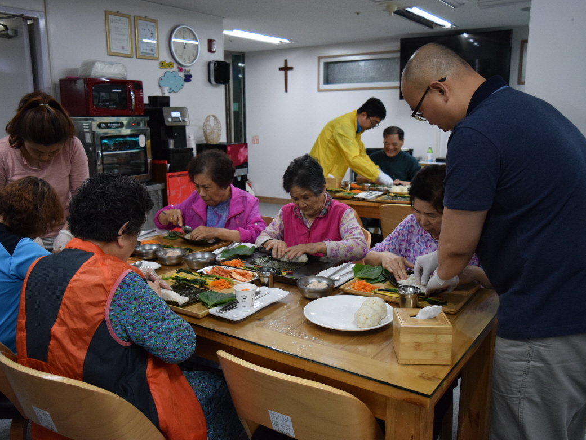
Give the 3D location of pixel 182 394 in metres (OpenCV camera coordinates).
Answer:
(-0.32, 0.51, 1.38)

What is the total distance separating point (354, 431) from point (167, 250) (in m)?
1.49

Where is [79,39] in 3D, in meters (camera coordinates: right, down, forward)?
(-1.98, -1.67, 4.34)

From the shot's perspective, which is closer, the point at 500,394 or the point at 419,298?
the point at 500,394

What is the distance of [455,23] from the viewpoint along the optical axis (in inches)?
248

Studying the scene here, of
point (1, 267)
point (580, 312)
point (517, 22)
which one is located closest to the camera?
point (580, 312)

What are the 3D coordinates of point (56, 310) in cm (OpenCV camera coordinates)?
(-62, 24, 123)

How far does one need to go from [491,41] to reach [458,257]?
6093 millimetres

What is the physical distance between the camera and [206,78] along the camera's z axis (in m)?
5.74

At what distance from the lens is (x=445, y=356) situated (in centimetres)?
128

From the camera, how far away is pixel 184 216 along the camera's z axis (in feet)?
9.57

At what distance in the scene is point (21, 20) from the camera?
4.01 m

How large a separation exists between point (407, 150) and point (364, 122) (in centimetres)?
280

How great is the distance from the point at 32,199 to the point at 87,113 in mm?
2568

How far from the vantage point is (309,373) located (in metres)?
1.38

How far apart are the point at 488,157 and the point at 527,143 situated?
103mm

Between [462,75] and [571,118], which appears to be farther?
[571,118]

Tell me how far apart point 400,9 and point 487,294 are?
434 centimetres

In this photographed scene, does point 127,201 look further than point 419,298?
No

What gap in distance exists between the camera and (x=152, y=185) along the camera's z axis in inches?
180

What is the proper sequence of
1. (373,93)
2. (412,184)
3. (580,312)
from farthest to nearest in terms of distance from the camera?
(373,93) > (412,184) > (580,312)

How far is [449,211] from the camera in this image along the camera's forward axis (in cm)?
132

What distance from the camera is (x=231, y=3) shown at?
5.01m
